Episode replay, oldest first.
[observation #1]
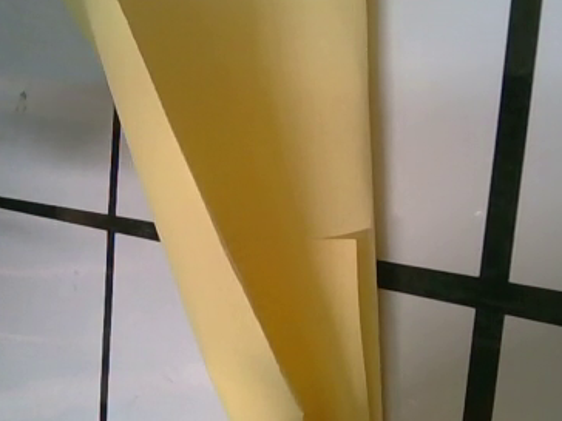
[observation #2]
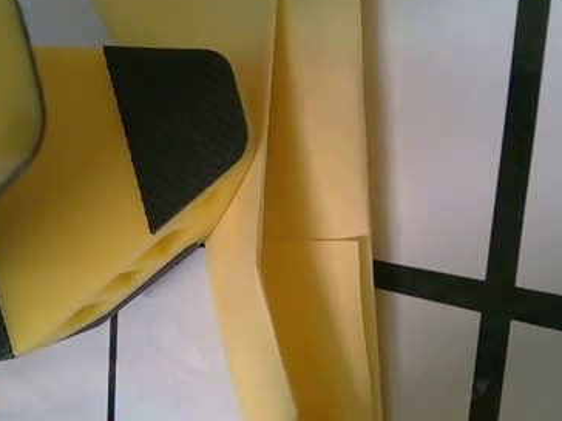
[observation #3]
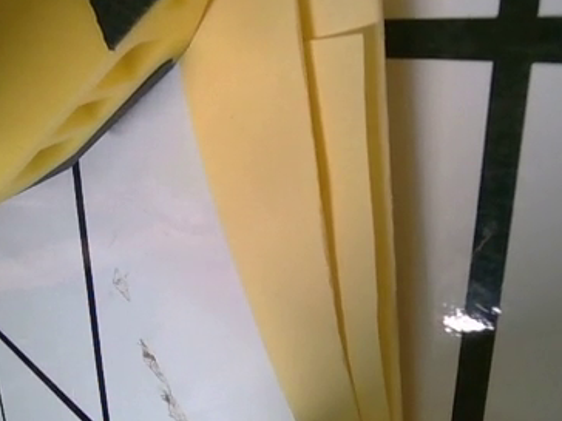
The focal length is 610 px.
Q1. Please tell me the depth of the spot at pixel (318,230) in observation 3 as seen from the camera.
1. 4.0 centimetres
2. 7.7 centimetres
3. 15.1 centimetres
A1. 2.

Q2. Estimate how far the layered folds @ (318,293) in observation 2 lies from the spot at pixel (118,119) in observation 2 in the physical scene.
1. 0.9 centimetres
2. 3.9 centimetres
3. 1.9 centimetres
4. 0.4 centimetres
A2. 2.

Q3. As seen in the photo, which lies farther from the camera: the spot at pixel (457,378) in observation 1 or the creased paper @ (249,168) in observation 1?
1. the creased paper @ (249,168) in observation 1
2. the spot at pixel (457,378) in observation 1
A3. 1.

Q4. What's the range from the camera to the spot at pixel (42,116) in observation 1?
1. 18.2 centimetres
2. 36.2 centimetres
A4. 1.

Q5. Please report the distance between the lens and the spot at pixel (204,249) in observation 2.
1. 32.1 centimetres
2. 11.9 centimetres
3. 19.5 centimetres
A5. 2.

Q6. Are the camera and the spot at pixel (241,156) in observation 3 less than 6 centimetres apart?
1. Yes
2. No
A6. 2.

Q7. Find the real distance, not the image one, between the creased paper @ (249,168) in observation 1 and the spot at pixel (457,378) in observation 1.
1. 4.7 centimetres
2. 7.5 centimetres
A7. 1.

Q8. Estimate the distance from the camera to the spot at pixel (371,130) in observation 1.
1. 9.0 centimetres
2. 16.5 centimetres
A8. 1.

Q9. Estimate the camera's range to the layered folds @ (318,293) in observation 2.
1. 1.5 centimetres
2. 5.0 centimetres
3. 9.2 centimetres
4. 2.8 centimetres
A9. 3.

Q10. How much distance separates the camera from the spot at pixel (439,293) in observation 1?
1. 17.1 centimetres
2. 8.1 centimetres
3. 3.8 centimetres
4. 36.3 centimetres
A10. 2.

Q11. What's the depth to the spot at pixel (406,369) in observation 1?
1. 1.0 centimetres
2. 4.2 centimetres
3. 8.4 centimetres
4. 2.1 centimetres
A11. 3.

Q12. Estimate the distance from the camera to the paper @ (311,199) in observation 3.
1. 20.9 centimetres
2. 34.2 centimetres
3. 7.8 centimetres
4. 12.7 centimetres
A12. 3.

